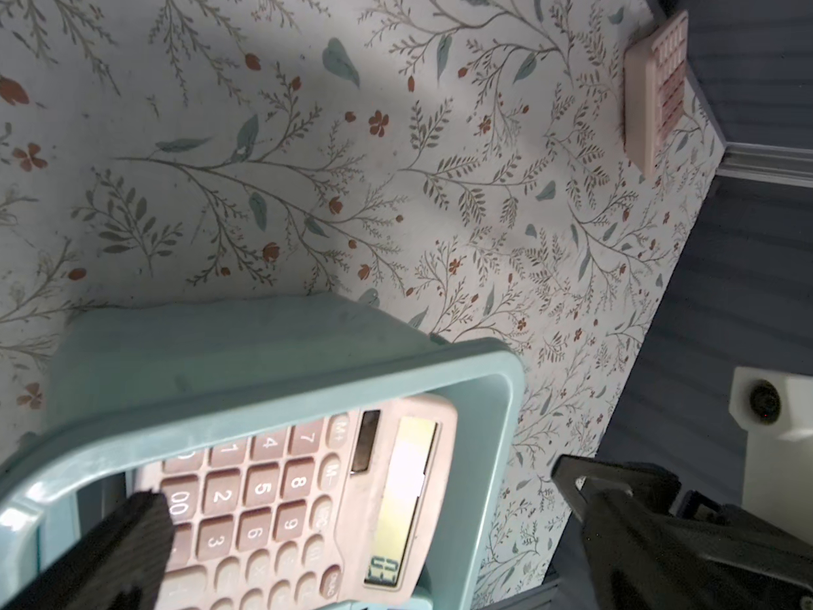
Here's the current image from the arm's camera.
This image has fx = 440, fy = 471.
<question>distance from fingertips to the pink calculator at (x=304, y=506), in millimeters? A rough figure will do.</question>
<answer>about 129 millimeters</answer>
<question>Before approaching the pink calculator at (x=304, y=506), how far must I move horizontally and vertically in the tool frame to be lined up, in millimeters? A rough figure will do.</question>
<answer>31 millimeters to the left; 101 millimeters down</answer>
